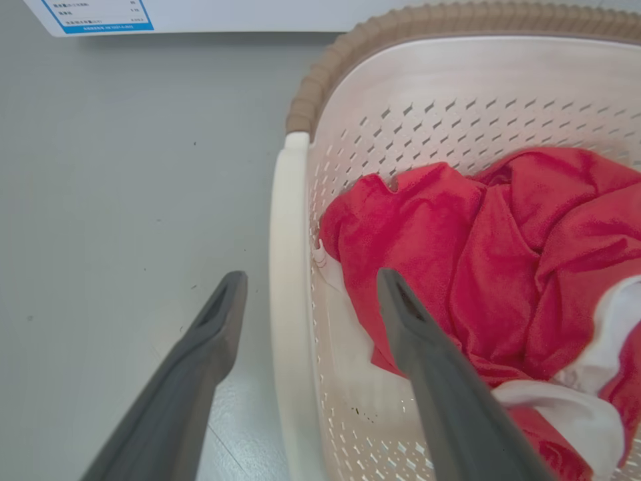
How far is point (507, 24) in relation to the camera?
14.3cm

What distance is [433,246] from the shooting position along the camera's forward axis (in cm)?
23.7

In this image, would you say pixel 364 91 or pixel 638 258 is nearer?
pixel 364 91

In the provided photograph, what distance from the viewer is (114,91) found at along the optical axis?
0.882ft

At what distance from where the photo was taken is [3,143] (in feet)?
0.82

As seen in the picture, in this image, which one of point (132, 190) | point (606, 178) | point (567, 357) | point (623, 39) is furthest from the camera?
point (132, 190)

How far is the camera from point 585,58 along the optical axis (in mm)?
162

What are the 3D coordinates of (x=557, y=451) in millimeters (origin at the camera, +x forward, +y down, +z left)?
(154, 104, -117)

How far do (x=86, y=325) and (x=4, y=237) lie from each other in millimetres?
92

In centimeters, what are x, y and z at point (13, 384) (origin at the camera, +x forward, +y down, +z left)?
(21.6, 10.0, 21.4)

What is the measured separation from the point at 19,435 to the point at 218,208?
0.688 ft

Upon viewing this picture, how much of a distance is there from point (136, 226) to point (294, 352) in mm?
207

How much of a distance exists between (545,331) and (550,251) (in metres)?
0.05

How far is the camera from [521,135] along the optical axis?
0.730 feet

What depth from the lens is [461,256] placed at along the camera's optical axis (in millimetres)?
229

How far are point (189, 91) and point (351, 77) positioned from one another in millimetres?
188

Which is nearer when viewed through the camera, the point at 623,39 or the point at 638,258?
the point at 623,39

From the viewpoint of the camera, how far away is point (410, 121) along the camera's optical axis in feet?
0.65

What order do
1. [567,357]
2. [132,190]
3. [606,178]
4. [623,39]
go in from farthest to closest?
[132,190], [606,178], [567,357], [623,39]

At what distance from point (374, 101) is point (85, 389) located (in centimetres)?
26.5

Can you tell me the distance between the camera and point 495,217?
0.729ft

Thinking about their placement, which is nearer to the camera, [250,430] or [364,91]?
[364,91]

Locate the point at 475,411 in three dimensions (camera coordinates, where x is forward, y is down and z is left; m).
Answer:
(0.062, 0.033, -0.030)
